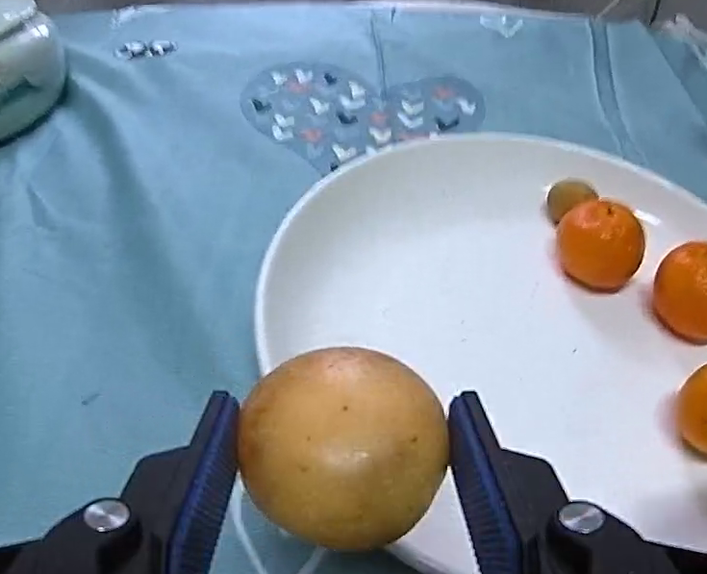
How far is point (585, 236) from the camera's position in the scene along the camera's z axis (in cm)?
26.2

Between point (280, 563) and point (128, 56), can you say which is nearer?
point (280, 563)

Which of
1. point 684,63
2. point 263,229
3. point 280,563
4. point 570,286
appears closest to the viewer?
point 280,563

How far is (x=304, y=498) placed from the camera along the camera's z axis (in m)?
0.108

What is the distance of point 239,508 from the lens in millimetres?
195

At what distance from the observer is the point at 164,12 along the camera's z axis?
501 millimetres

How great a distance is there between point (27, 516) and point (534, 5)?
3.657ft

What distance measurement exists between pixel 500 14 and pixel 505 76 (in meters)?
0.130

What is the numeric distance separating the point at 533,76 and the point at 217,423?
1.364ft

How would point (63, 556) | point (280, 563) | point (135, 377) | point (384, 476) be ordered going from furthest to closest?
point (135, 377) → point (280, 563) → point (384, 476) → point (63, 556)

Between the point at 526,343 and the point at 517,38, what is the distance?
0.343 metres

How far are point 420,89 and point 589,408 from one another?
0.892ft

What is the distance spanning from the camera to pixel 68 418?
0.703 feet

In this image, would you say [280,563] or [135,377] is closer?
[280,563]

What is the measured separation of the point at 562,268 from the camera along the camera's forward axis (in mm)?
283

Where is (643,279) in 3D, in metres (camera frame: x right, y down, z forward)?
(0.149, -0.002, 0.279)

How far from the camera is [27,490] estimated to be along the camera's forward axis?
0.620ft

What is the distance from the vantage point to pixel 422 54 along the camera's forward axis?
0.441 m

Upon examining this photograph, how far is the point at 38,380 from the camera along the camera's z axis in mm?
225

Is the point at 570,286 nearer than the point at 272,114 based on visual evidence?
Yes

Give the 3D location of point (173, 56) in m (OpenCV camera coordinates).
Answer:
(-0.142, -0.181, 0.426)

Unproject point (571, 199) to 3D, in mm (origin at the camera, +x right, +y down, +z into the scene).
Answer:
(114, -44, 291)

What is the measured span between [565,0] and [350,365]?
1.100m
